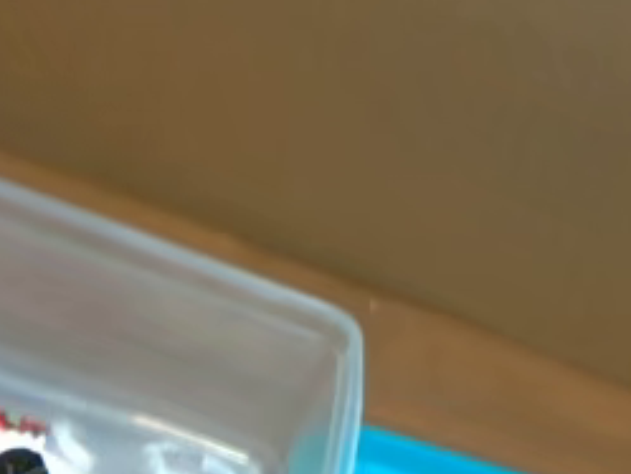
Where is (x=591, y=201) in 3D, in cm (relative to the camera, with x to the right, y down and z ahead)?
(21.5, -2.7, 61.8)

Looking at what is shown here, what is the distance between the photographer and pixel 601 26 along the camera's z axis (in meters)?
0.561

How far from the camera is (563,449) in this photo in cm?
56.6

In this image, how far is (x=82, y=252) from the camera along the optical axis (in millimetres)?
415

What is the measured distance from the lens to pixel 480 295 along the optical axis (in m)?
0.668

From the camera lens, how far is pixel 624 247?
63.0 centimetres

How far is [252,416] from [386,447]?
0.087 m

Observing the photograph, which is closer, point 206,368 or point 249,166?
point 206,368

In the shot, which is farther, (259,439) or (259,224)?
(259,224)

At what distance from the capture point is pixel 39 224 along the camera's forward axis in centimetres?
41.0

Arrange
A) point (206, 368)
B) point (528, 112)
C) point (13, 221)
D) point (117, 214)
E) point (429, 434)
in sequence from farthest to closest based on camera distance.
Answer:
1. point (117, 214)
2. point (528, 112)
3. point (429, 434)
4. point (206, 368)
5. point (13, 221)

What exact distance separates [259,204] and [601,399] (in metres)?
0.317

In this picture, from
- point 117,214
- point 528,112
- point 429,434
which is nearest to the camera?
point 429,434

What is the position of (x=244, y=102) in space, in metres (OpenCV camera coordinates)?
(-0.051, -0.101, 0.634)

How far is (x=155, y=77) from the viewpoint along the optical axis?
25.12 inches

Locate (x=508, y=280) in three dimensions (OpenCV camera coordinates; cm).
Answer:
(15.8, 3.5, 65.8)

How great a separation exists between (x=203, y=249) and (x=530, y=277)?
25.8 cm

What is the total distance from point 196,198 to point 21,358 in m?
0.245

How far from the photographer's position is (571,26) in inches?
22.25

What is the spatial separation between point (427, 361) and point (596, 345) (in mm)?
166

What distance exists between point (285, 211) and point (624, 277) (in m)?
0.279

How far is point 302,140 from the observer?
638mm
